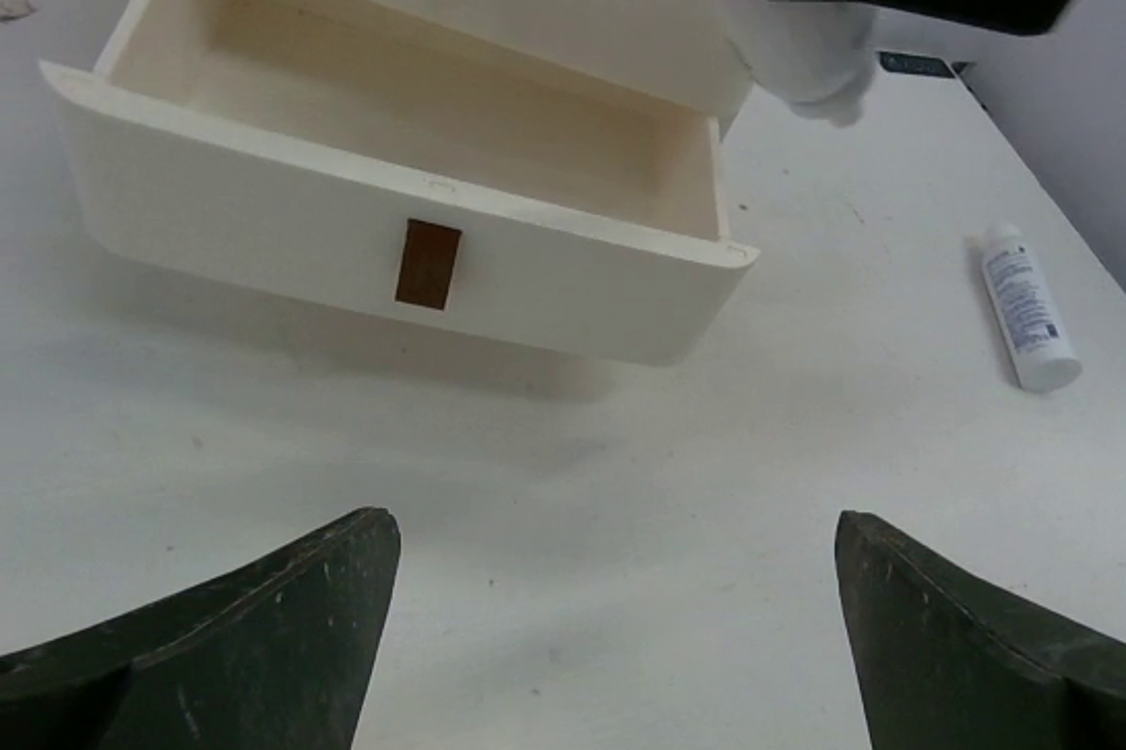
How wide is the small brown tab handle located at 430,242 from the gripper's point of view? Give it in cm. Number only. 2
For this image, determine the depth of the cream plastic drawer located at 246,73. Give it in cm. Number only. 38
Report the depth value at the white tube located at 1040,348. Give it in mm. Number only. 595
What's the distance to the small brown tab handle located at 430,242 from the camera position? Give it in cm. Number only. 31
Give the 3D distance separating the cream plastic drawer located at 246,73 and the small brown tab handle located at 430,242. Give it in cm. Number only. 16
